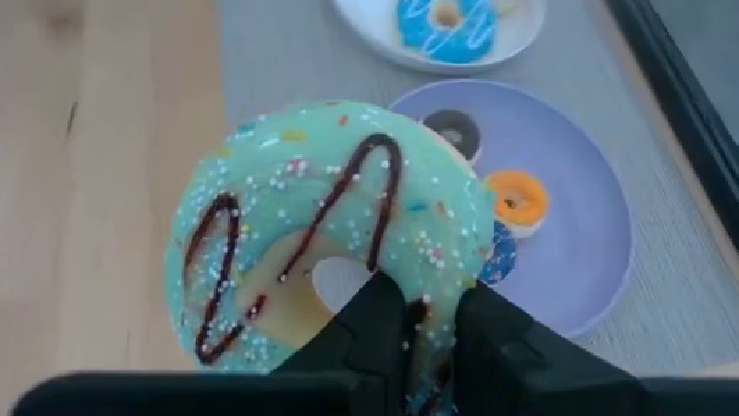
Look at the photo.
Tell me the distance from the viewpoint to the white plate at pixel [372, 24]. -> Around 0.377 metres
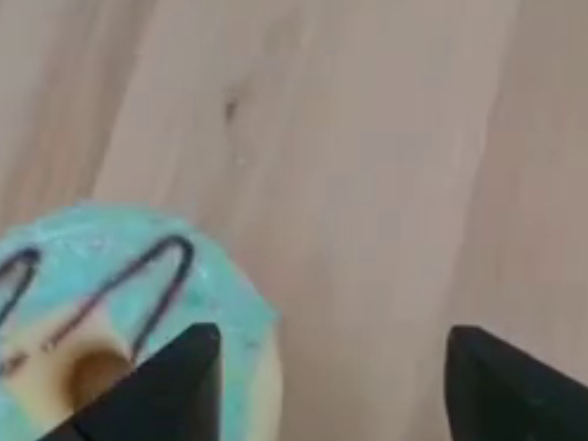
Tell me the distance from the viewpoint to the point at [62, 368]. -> Around 0.163 metres
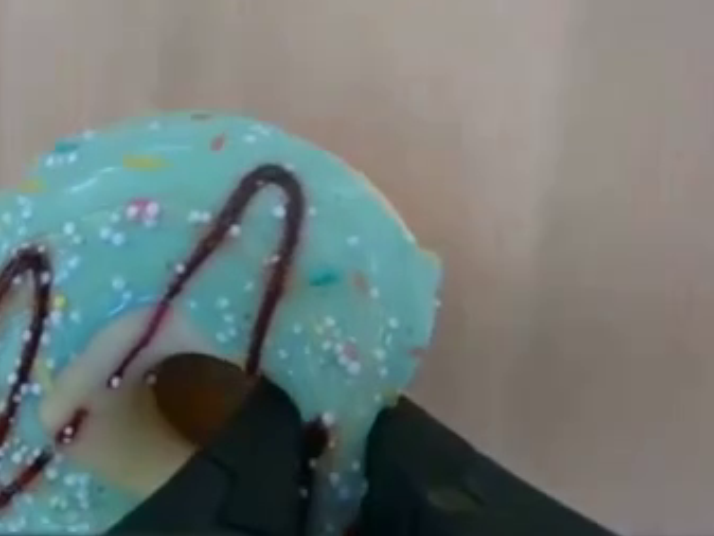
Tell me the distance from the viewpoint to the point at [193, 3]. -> Around 0.111 metres
